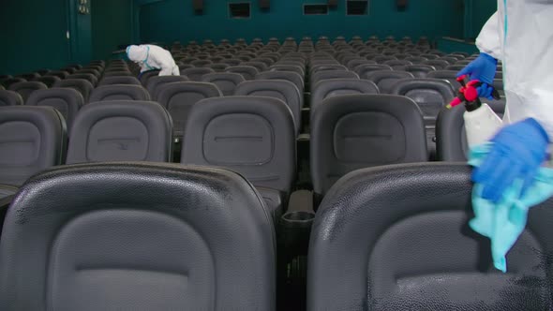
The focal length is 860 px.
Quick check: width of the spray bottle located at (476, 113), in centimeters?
around 10.2 cm
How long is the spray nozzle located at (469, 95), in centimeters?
around 13.6 cm
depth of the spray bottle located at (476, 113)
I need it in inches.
around 83.0 in
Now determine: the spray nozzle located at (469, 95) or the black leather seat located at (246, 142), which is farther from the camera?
the black leather seat
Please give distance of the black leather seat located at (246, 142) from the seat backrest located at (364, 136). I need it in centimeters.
around 47.9 cm
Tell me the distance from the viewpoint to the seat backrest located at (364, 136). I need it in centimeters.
around 334.0 cm
